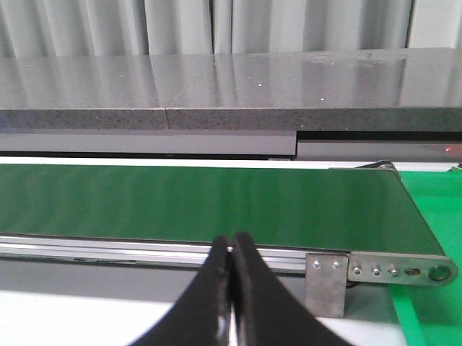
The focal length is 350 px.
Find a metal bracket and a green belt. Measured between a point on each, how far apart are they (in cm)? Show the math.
Metal bracket: at (326, 282), depth ≈ 29.8 cm
Green belt: at (203, 205), depth ≈ 36.2 cm
Offset in the image plane ≈ 12.3 cm
Depth offset = 36.2 - 29.8 = 6.4 cm
Straight-line distance = sqrt(offset in the image plane^2 + depth offset^2) = sqrt(12.3^2 + 6.4^2) = 13.9 cm
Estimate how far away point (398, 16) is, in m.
0.984
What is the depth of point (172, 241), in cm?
31.4
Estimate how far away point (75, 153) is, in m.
0.659
